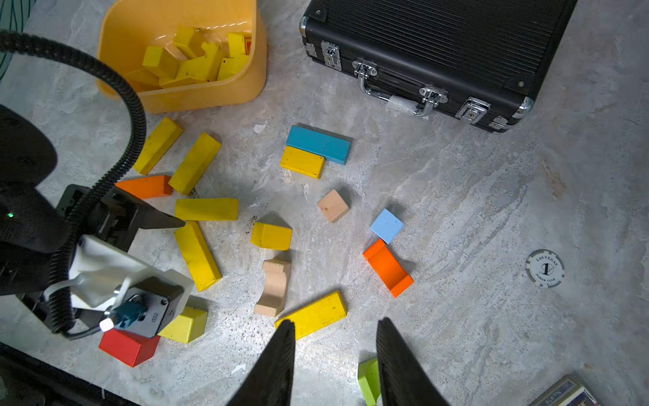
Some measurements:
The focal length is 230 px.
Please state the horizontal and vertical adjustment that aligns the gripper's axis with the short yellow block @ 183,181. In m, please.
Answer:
Left: 0.217 m, then down: 0.038 m
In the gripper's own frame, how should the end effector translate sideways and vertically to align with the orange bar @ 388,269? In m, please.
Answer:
Right: 0.075 m, then down: 0.114 m
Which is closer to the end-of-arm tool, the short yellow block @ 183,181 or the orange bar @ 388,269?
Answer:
The orange bar
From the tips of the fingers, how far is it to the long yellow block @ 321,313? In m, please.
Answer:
0.208 m
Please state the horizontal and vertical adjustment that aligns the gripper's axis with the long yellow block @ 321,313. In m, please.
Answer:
Left: 0.010 m, then down: 0.158 m
